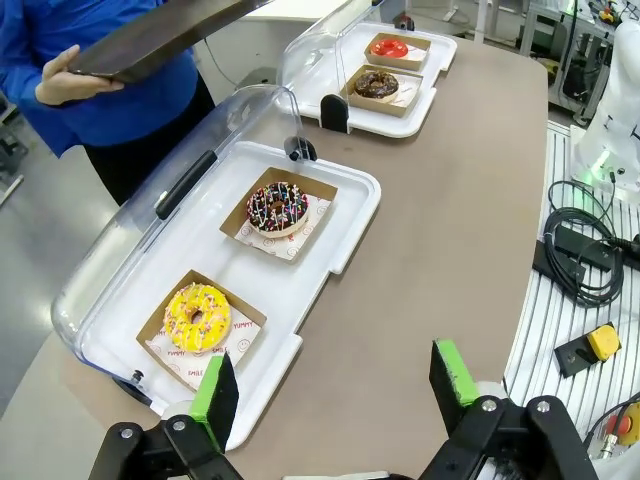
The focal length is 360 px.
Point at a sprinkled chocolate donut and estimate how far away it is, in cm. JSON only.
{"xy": [278, 207], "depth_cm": 53.1}
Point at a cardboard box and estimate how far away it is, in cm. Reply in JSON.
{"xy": [414, 60], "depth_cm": 73.1}
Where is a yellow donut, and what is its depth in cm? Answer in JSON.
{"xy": [198, 335], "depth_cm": 43.4}
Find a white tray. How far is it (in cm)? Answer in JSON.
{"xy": [281, 289], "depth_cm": 49.5}
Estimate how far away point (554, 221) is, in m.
0.667
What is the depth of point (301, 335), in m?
0.463
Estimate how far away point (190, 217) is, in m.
0.584
